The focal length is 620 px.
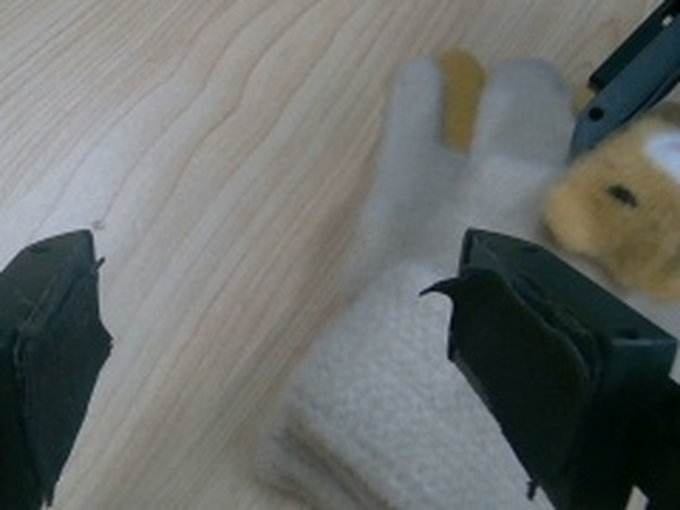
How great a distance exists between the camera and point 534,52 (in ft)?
0.976

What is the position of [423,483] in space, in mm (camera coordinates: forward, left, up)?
(155, -20, -56)

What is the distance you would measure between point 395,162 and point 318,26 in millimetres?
78

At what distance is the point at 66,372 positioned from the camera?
80 millimetres

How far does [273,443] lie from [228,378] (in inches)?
1.12

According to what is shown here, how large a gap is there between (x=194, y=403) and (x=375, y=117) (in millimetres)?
135

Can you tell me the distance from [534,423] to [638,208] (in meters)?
0.071

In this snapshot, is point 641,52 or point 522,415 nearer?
point 522,415

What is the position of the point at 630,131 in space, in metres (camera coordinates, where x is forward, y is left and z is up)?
(0.142, -0.060, 0.026)

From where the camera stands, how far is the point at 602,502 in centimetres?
8.1

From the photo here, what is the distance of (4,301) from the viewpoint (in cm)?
7.4

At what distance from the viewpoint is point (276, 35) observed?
9.99 inches

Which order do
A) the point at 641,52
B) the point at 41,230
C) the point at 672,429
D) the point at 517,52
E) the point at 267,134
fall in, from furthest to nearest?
the point at 517,52
the point at 267,134
the point at 41,230
the point at 641,52
the point at 672,429

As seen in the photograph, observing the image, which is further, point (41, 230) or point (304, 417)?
point (41, 230)

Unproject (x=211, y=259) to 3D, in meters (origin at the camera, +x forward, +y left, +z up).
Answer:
(0.194, 0.042, -0.001)

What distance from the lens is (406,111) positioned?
0.781 ft

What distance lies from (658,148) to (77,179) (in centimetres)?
15.9

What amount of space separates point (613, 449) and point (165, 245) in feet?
0.477

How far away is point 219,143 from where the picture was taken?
0.218 m

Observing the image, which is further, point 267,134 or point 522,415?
point 267,134

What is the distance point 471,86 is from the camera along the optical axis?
0.248 metres

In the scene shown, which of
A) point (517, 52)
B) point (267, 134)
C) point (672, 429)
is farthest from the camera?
point (517, 52)

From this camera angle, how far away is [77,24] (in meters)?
0.225
